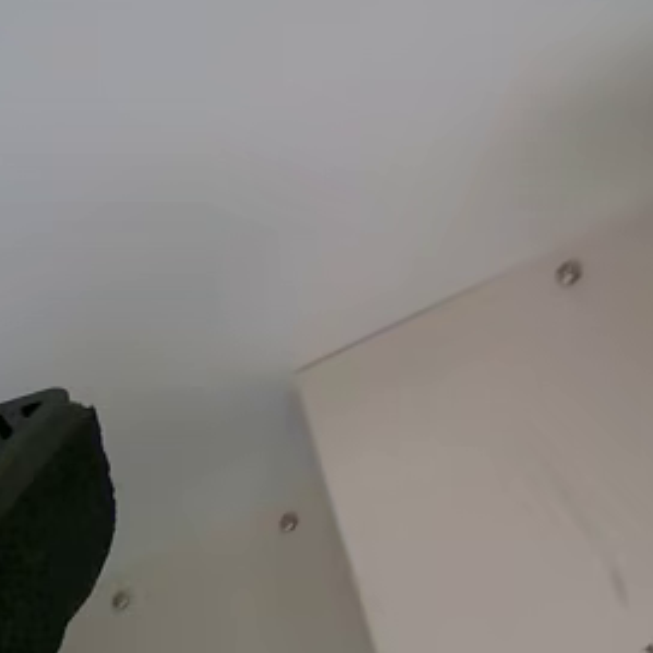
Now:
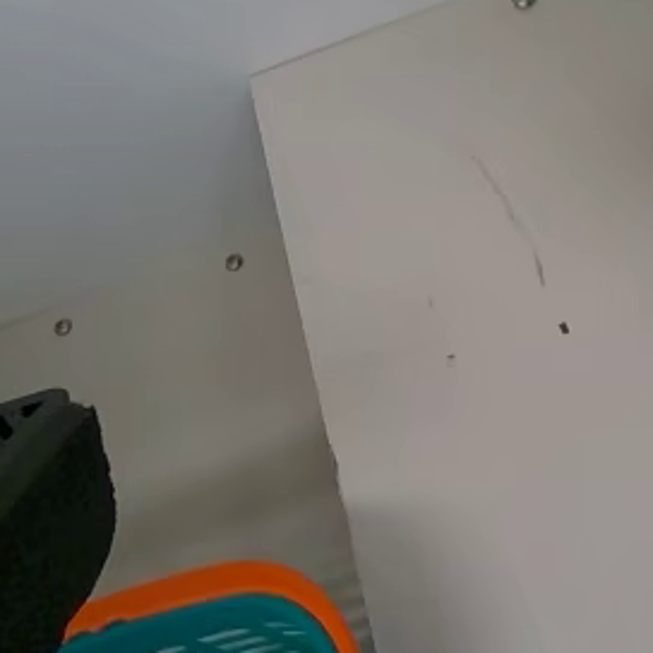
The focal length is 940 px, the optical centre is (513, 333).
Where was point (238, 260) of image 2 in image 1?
[292, 519]
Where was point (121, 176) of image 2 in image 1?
[168, 470]
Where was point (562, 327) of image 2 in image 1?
[651, 652]
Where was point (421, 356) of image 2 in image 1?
out of view
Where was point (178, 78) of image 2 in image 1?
[222, 387]
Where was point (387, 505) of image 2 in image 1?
out of view
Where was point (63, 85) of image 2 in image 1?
[107, 413]
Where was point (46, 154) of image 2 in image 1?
hidden
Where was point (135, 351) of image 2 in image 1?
[193, 628]
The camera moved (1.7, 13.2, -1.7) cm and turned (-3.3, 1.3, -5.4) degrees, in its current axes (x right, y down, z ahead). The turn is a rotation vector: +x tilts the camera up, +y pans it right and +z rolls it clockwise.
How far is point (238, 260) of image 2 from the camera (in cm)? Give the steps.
Match in image 1: (292, 519)
Lens distortion: small
Without the rotation = (292, 519) rotated by (3.3, -1.3, 5.4) degrees = (258, 442)
Parallax in y = 442 - 260 = 182 px
Pixels from centre = 442 - 333 = 109 px
Depth = (focal length * move down - pixels from centre * move ahead) / parallax = (940 * 13.2 - 109 * (-1.7)) / 182 = (12408 - (-185.3)) / 182 = 12593.3 / 182 = 69.2 cm
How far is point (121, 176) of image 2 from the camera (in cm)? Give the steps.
Match in image 1: (168, 470)
Lens distortion: small
Without the rotation = (168, 470) rotated by (3.3, -1.3, 5.4) degrees = (137, 382)
Parallax in y = 382 - 176 = 206 px
Pixels from centre = 382 - 333 = 49 px
Depth = (focal length * move down - pixels from centre * move ahead) / parallax = (940 * 13.2 - 49 * (-1.7)) / 206 = (12408 - (-83.3)) / 206 = 12491.3 / 206 = 60.6 cm
